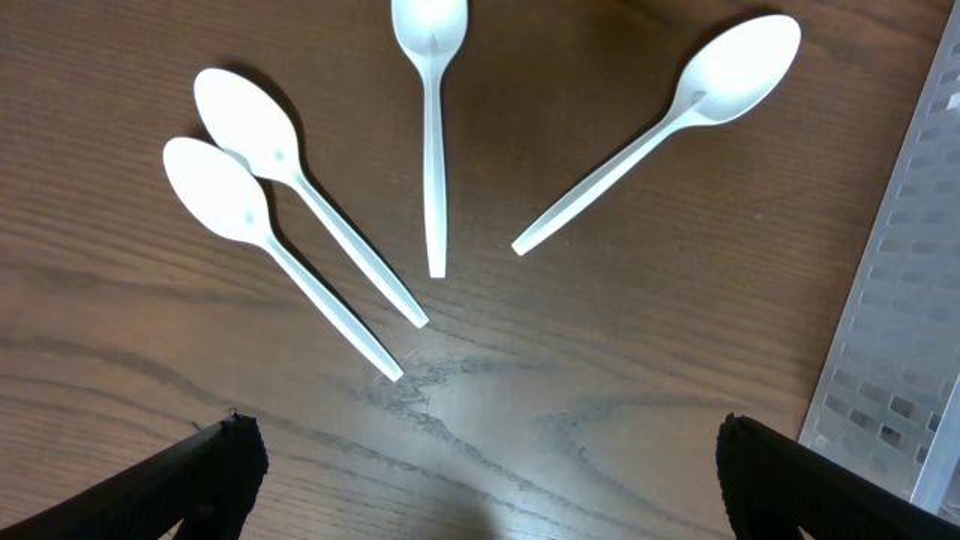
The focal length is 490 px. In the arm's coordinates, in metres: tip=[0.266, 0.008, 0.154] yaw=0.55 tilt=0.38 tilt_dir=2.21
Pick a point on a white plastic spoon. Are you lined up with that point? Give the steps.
White plastic spoon: at (248, 122)
Spot straight below the gripper: (493, 309)
Offset right in the image ≈ -0.127 m
Offset up in the image ≈ 0.095 m
Image right, in the arm's axes = (cos(yaw), sin(yaw)) = (cos(0.55), sin(0.55)) = (0.853, 0.523)
Image up, in the arm's axes = (-sin(yaw), cos(yaw)) = (-0.523, 0.853)
Move = offset right · image right + offset up · image up = -0.127 · (0.853, 0.523) + 0.095 · (-0.523, 0.853) = (-0.158, 0.015) m
Target = tip + move = (0.266, 0.008) + (-0.158, 0.015) = (0.108, 0.023) m
Distance to move = √((-0.158)² + 0.015²) = 0.159 m
Lined up (within 0.02 m)? 0.159 ≥ 0.02, so no
